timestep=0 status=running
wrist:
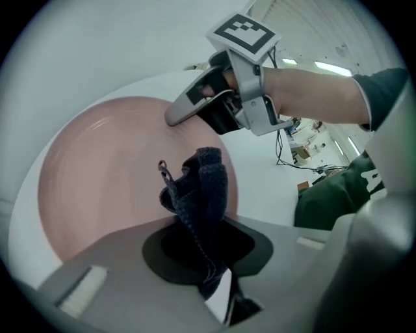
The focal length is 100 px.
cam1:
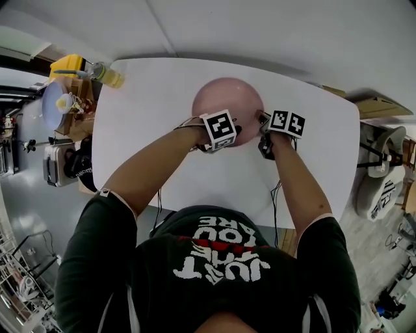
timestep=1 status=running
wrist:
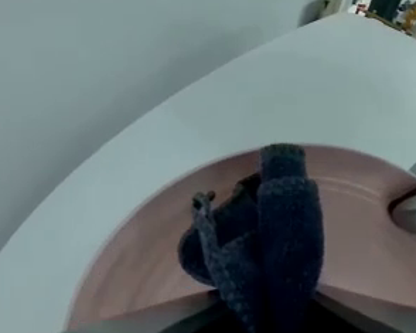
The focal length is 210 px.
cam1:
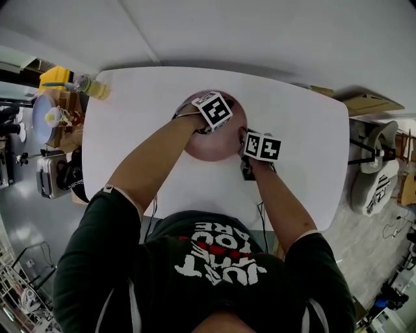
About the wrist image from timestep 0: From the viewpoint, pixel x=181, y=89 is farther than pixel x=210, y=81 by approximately 15.5 cm.
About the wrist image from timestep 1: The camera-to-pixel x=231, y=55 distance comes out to 42.7 cm.
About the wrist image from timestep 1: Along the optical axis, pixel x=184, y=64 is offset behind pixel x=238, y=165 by 22.7 cm.
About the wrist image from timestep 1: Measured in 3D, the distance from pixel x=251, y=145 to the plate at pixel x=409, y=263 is 14.9 cm.
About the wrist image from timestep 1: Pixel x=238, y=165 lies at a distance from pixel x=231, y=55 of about 38.4 cm.
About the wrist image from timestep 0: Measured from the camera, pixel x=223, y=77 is 9.2 cm away.
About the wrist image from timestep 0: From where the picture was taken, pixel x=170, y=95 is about 21.8 cm away.
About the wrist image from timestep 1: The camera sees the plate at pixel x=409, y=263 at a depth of 9.1 cm.
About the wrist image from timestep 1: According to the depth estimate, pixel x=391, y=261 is 9.7 cm from the camera.
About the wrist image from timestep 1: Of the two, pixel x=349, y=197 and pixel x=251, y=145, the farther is pixel x=251, y=145.
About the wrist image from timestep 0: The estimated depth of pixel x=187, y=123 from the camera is 15.4 cm.
